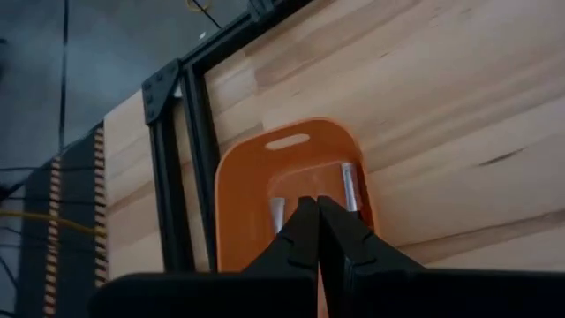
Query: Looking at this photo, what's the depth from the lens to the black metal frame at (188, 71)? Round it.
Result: 31 centimeters
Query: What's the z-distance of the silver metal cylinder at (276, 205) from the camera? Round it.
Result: 24 centimeters
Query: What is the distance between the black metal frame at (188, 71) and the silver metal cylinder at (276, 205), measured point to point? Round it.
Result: 18 centimeters
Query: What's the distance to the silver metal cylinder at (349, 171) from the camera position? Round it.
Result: 22 centimeters
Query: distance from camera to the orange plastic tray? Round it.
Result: 24 centimeters
